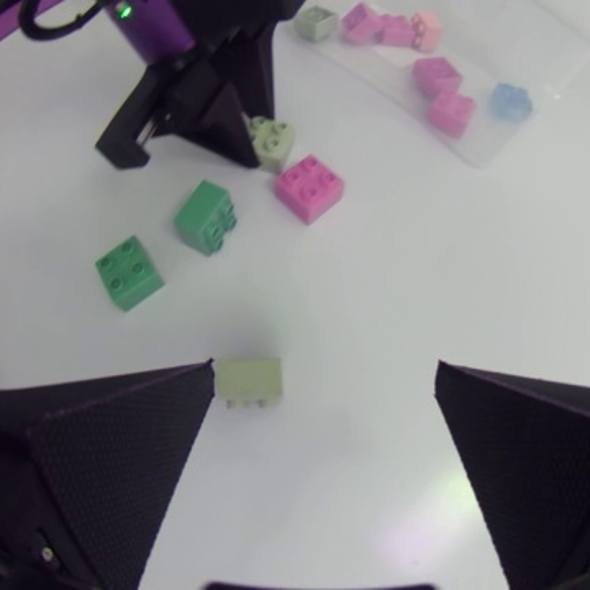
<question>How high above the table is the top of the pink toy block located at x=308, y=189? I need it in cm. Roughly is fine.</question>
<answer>~2 centimetres</answer>
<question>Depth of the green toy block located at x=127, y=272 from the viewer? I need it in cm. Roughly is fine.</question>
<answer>~19 centimetres</answer>
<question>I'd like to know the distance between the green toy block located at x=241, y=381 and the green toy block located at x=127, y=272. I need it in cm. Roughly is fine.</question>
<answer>~9 centimetres</answer>
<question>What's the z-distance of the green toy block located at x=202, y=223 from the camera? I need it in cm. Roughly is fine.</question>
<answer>~20 centimetres</answer>
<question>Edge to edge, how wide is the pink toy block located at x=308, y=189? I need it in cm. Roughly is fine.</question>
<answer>~3 centimetres</answer>
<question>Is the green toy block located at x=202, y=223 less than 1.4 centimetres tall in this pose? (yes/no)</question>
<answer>No</answer>
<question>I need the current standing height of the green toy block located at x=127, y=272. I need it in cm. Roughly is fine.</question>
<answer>~2 centimetres</answer>
